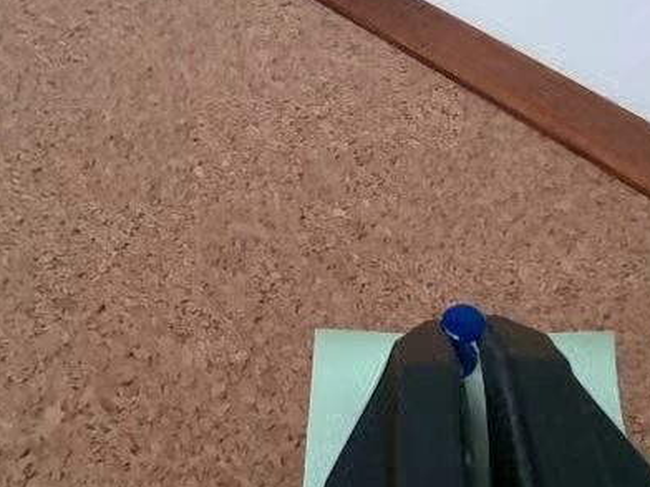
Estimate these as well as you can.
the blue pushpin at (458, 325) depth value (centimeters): 9.6
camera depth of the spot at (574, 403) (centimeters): 7.1
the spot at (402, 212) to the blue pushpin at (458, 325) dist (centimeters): 4.0
